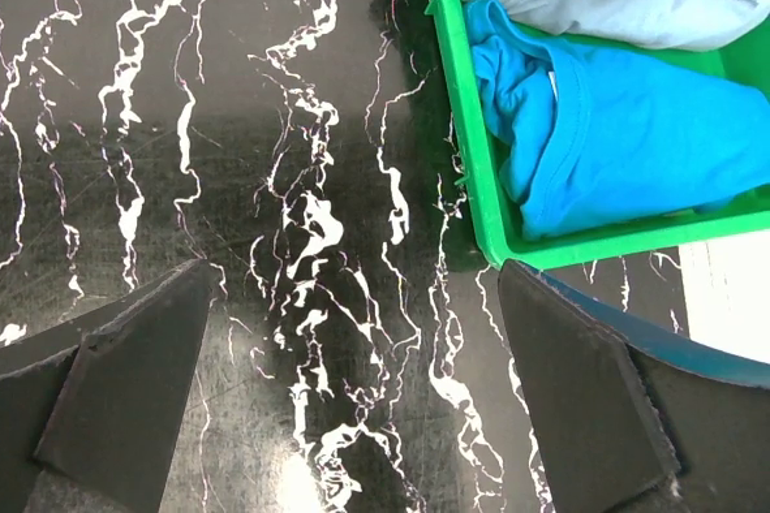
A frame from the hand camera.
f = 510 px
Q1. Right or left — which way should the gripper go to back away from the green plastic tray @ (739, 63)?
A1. Left

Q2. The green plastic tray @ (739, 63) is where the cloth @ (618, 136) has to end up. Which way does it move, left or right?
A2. Right

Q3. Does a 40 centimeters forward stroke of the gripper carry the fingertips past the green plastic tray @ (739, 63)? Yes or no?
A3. Yes

